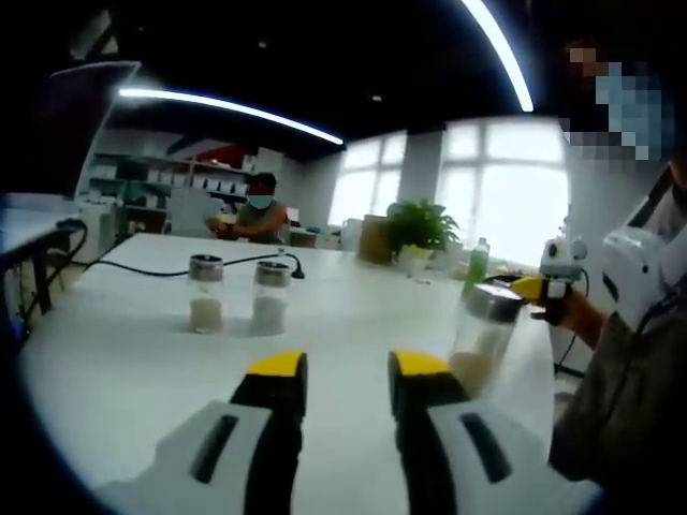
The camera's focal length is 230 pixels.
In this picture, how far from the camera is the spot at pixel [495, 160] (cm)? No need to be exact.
211 centimeters.

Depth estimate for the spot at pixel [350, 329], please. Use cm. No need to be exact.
35 centimeters.

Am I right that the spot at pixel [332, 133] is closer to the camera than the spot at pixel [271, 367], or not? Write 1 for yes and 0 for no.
0

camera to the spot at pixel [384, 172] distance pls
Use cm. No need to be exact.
354 centimeters.

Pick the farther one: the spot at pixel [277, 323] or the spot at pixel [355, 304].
The spot at pixel [355, 304].

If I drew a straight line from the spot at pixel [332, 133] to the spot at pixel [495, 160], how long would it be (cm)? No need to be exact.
318 centimeters.

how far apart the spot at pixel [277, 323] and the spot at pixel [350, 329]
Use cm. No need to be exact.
12 centimeters.

